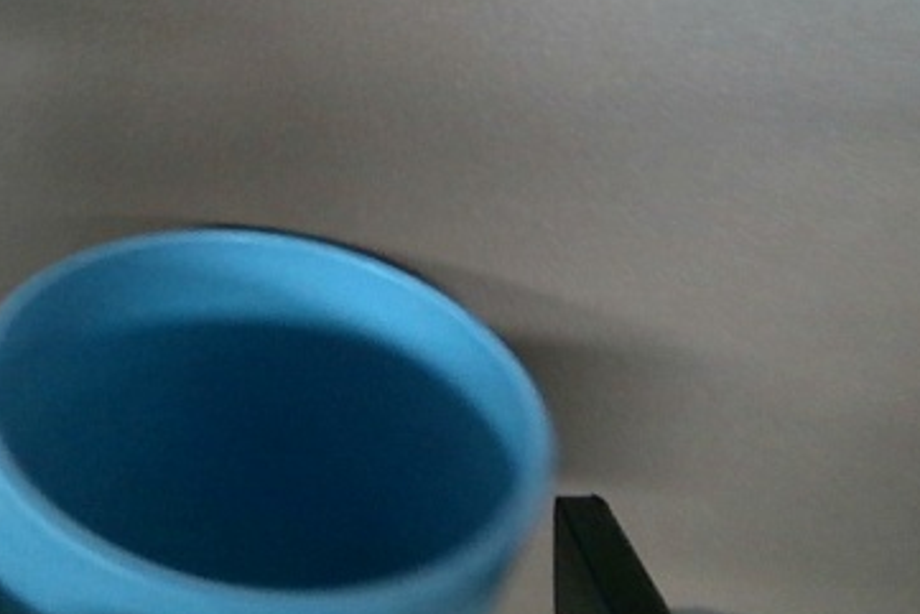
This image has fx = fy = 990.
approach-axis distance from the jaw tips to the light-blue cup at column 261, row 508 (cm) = 1.5
